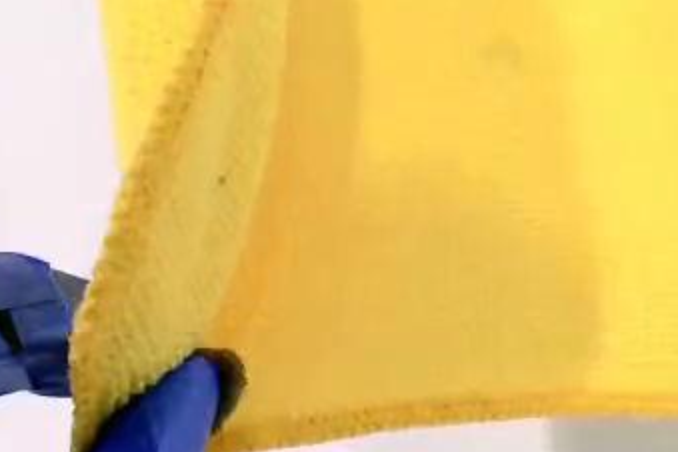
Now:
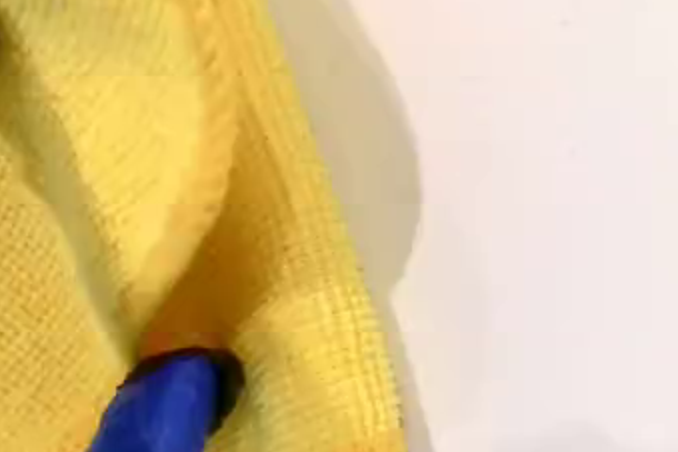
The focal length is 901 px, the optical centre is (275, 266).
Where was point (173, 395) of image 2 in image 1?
on the gripper
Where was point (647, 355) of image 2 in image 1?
out of view
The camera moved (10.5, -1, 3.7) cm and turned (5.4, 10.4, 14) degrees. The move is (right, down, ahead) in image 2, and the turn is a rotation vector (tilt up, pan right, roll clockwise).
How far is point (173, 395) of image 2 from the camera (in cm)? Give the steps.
In image 1: it moves with the camera, so can't triangulate
Depth by eye ≈ 12.4 cm
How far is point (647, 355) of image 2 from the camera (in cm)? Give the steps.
In image 1: out of view, so can't triangulate
Depth by eye ≈ 13.2 cm
